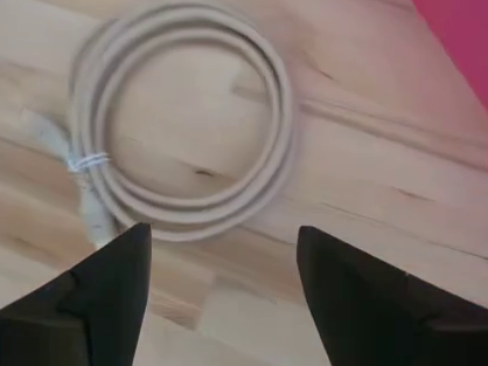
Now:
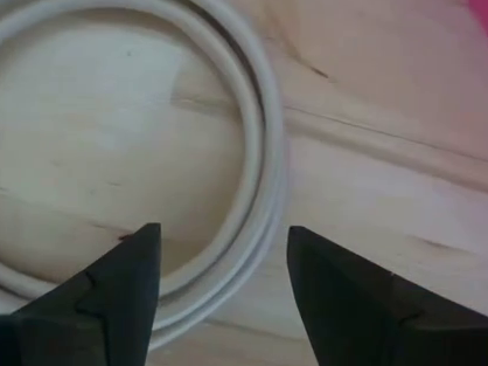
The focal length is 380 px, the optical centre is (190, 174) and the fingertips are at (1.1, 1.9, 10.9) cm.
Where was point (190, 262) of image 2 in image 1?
[229, 188]
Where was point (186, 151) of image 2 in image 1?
[236, 122]
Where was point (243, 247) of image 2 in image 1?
[262, 179]
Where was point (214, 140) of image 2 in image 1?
[253, 116]
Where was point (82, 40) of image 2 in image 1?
[183, 55]
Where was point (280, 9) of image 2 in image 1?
[305, 37]
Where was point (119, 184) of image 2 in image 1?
[196, 140]
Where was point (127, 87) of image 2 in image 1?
[206, 83]
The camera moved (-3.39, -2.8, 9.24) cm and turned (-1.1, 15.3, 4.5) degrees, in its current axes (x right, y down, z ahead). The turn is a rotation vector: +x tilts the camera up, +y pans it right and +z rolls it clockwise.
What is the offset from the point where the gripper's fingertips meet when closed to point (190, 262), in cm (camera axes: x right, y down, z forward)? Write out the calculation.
Same point in image 1: (229, 188)
Lens distortion: small
Without the rotation = (229, 188) rotated by (1.1, -15.3, -4.5) degrees = (128, 182)
Shift in y = 182 - 262 = -80 px
Pixels from centre = 182 - 174 = 8 px
Depth = (focal length * move down - pixels from centre * move ahead) / shift = (380 * (-2.8) - 8 * 9.24) / (-80) = (-1064 - 73.92) / (-80) = -1137.92 / (-80) = 14.2 cm
Right of the camera = (x - centre x) * depth / focal length = (190 - 190) * 14.2 / 380 = 0.0 cm
Down from the camera = (y - centre y) * depth / focal length = (262 - 174) * 14.2 / 380 = 3.3 cm
From the fingertips = (right, down, depth) - fingertips = (0.0, 3.3, 14.2) - (1.1, 1.9, 10.9) = (-1.1, 1.4, 3.3) cm
Would closing now pinch that exact spot? no
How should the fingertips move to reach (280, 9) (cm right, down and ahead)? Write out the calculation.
Same point in image 1: (305, 37)
Lens distortion: small
Without the rotation = (305, 37) rotated by (1.1, -15.3, -4.5) degrees = (190, 30)
Shift in x = 190 - 280 = -90 px
Pixels from centre = 190 - 190 = 0 px
Depth = (focal length * move right - pixels from centre * move ahead) / shift = (380 * (-3.39) - 0 * 9.24) / (-90) = (-1288.2 - 0) / (-90) = -1288.2 / (-90) = 14.3 cm
Right of the camera = (x - centre x) * depth / focal length = (280 - 190) * 14.3 / 380 = 3.4 cm
Down from the camera = (y - centre y) * depth / focal length = (9 - 174) * 14.3 / 380 = -6.2 cm
From the fingertips = (right, down, depth) - fingertips = (3.4, -6.2, 14.3) - (1.1, 1.9, 10.9) = (2.3, -8.1, 3.4) cm
Would closing now pinch that exact spot? no
